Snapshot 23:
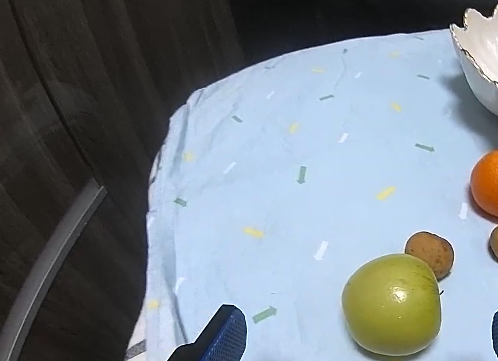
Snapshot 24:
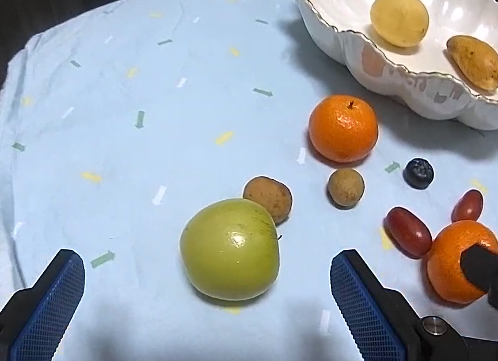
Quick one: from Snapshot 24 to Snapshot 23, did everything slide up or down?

down

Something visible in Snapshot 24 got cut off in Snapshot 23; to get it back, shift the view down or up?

down

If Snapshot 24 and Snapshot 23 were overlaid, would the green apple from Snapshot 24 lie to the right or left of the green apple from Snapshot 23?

left

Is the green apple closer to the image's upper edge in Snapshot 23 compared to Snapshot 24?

no

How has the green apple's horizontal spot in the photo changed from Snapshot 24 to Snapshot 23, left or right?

right

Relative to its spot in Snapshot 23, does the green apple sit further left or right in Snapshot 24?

left

